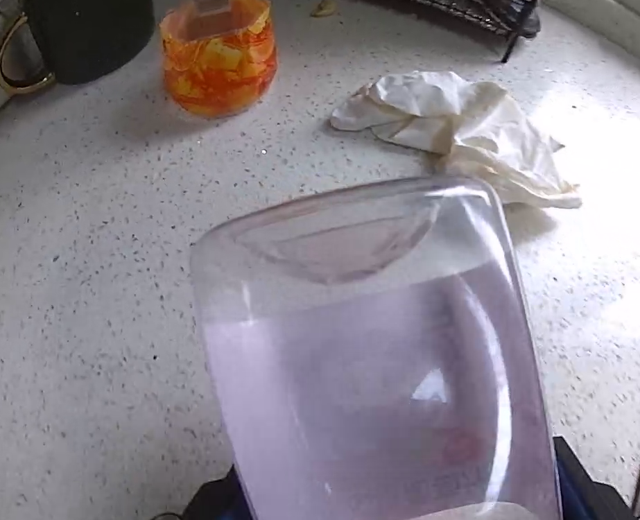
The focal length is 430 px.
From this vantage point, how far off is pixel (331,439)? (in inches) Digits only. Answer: 2.8
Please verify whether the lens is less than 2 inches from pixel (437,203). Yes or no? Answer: No
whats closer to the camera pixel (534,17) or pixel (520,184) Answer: pixel (520,184)
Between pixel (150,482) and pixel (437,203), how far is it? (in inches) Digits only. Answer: 5.3
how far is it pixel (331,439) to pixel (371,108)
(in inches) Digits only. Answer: 6.7
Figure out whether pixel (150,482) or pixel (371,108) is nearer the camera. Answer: pixel (150,482)
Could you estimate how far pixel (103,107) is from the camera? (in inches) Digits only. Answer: 7.8
